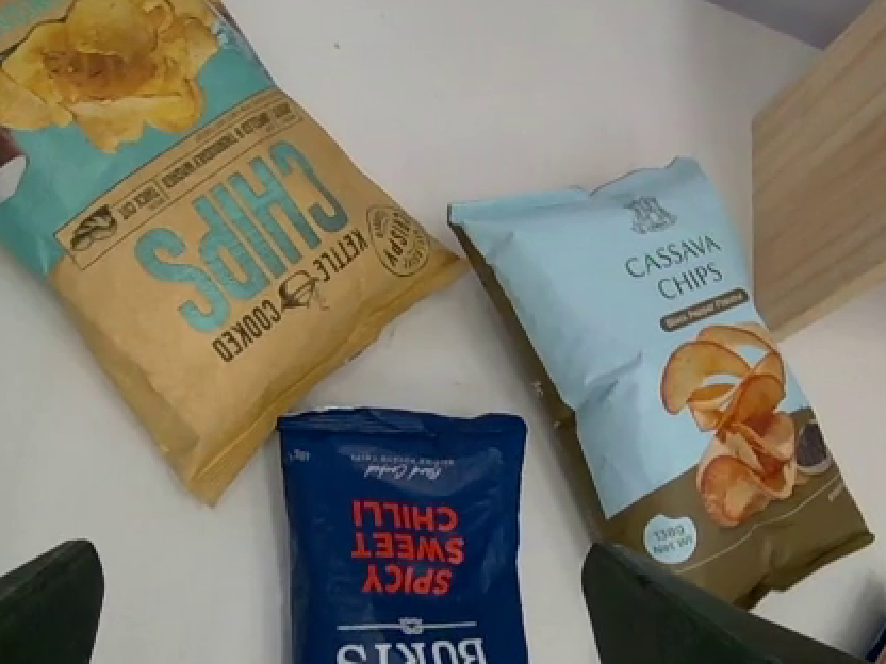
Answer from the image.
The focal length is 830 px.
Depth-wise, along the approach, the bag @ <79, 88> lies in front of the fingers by 0.30 m.
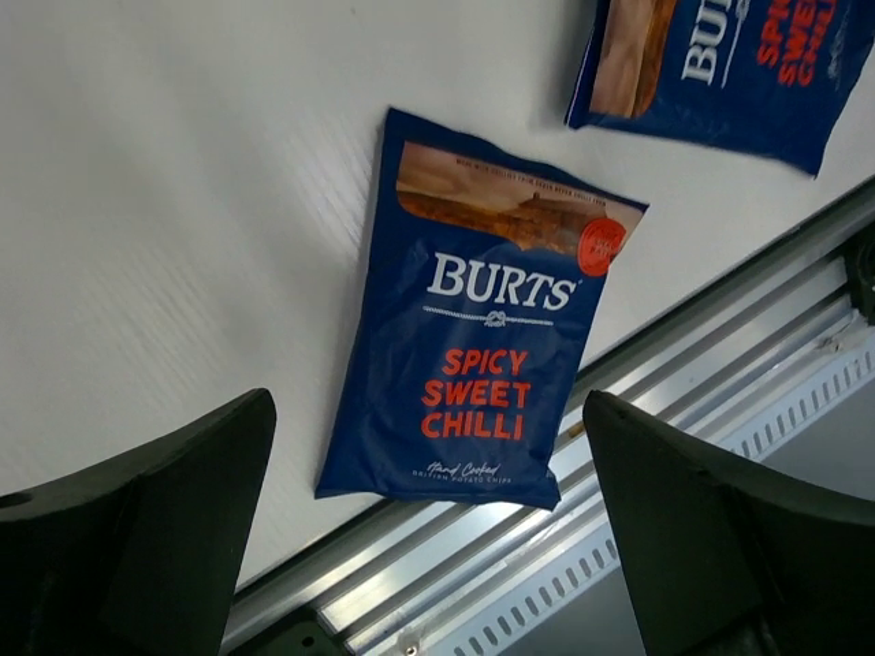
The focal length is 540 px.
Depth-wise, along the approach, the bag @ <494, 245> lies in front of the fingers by 0.11 m.
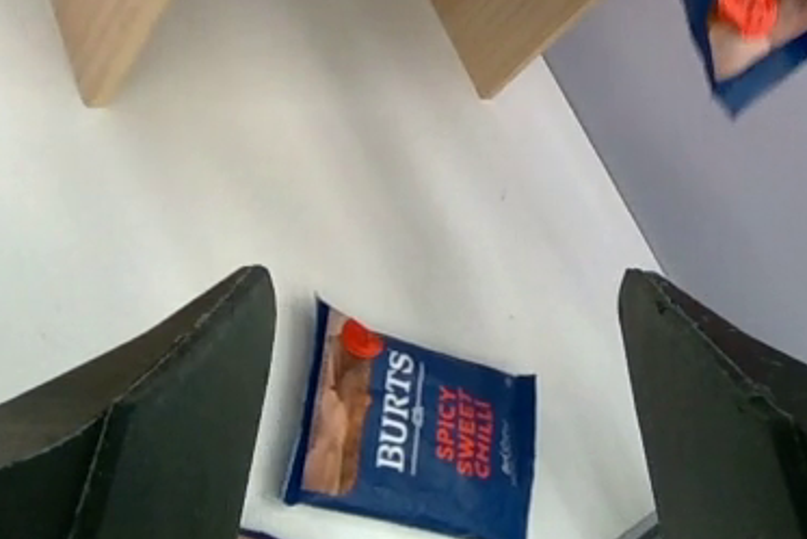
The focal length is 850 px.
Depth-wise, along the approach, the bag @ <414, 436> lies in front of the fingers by 0.15 m.
